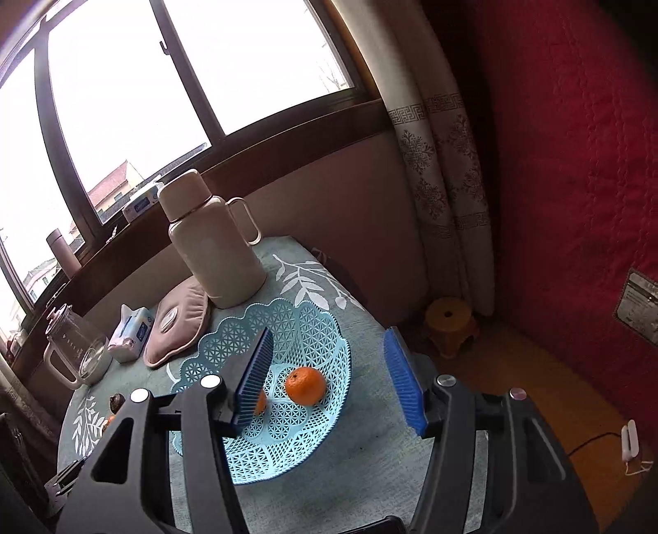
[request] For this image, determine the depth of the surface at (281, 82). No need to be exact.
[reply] 653 mm
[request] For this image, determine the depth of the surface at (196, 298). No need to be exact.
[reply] 438 mm
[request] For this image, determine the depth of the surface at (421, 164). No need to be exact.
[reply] 691 mm
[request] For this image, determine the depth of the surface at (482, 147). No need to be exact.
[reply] 643 mm
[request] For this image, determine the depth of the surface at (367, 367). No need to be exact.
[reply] 241 mm
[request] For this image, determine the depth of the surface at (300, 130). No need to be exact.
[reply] 625 mm
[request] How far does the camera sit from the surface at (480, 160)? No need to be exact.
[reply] 676 mm
